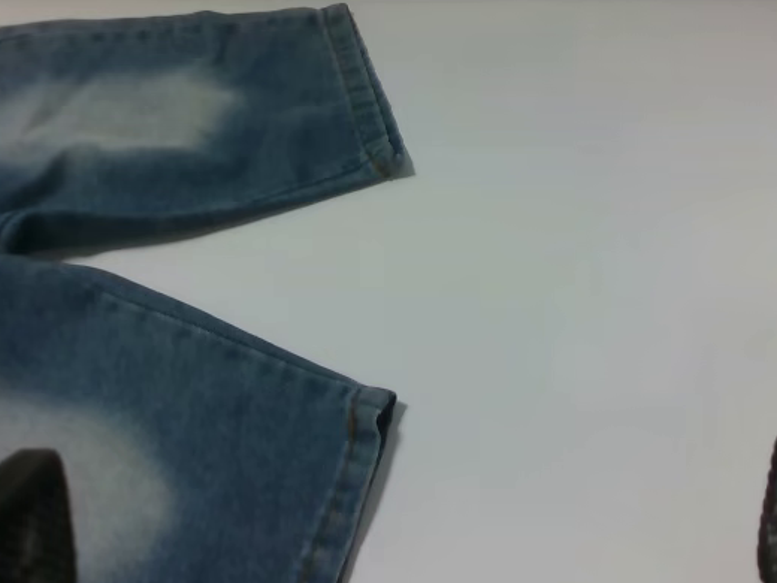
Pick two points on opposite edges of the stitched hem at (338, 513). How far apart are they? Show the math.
Actual size: about 1.6 cm
Opposite edges: (322, 508), (358, 521)
Size in the image = sqrt((358 - 322)^2 + (521 - 508)^2) = 38 px
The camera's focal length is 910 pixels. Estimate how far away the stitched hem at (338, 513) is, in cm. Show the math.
Distance = focal length * actual size / size in the image = 910 * 1.6 / 38 = 38.3 cm
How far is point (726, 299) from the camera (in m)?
0.471
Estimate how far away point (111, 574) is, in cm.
37.6
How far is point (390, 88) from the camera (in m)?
0.578
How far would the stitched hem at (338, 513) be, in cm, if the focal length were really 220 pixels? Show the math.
Distance = focal length * actual size / size in the image = 220 * 1.6 / 38 = 9.3 cm
